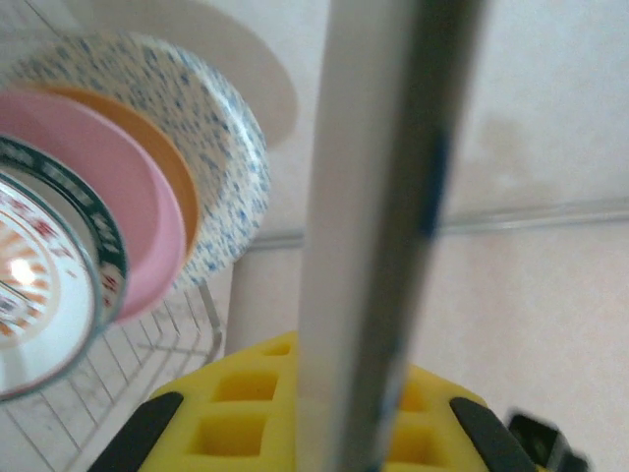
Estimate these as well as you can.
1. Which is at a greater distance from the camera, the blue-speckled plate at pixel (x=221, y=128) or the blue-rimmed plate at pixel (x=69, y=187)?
blue-speckled plate
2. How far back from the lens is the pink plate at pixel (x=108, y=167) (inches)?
10.5
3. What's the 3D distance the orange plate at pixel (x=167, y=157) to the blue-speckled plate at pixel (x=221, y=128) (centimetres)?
9.7
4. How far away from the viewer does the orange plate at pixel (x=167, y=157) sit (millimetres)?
296
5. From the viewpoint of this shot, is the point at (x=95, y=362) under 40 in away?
Yes.
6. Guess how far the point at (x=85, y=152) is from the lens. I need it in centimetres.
26.0
